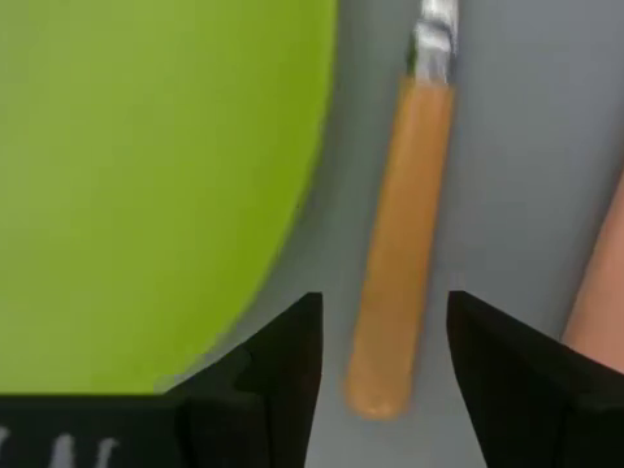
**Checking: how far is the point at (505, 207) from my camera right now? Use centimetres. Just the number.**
11.1

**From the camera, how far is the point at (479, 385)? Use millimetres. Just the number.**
83

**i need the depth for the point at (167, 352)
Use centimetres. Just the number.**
13.0

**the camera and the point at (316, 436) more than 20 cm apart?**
no

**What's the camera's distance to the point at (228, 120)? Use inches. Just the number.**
4.8

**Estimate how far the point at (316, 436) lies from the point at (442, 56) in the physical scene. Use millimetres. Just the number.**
126

